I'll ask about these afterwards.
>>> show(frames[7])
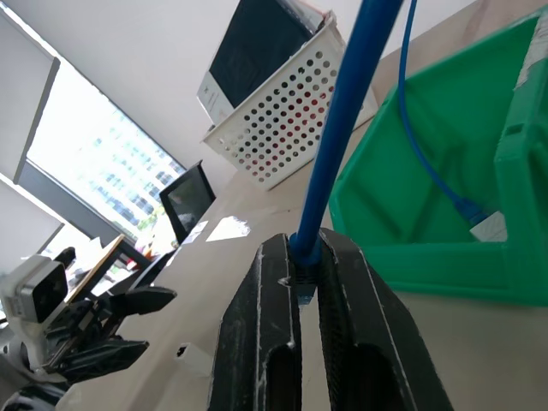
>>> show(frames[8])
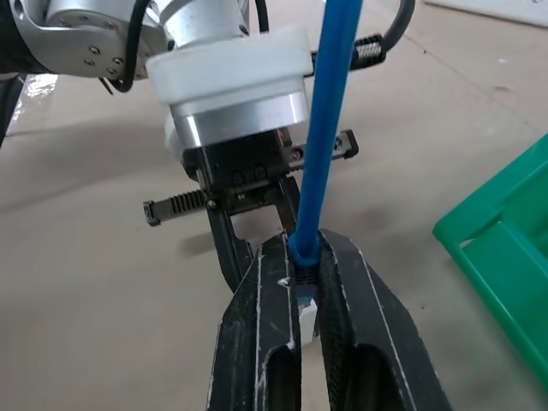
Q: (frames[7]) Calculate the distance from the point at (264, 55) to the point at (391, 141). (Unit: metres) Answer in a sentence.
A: As the crow flies, the point at (264, 55) to the point at (391, 141) is 0.289 meters.
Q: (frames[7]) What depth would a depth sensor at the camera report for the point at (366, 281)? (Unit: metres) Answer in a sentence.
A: The camera sees the point at (366, 281) at a depth of 0.071 meters.
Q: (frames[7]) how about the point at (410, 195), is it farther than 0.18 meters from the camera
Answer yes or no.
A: Yes
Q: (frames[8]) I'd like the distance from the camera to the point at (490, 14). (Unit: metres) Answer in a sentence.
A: The estimated depth of the point at (490, 14) from the camera is 0.329 meters.
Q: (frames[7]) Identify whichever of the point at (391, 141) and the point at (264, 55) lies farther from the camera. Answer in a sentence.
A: When the point at (391, 141) and the point at (264, 55) are compared by camera distance, the farther is the point at (264, 55).
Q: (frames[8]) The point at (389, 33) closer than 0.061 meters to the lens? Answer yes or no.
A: No
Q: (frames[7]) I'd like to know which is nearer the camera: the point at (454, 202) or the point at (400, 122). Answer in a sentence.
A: Of the point at (400, 122) and the point at (454, 202), the one nearer the lens is the point at (454, 202).
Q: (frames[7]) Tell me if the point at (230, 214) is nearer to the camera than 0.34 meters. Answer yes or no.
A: No
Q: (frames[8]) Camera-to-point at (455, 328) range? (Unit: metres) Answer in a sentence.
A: Looking through the camera, the point at (455, 328) is about 0.143 meters away.
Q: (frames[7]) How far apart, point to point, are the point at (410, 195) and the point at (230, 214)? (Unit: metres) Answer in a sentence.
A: The direct distance between the point at (410, 195) and the point at (230, 214) works out to 0.414 meters.
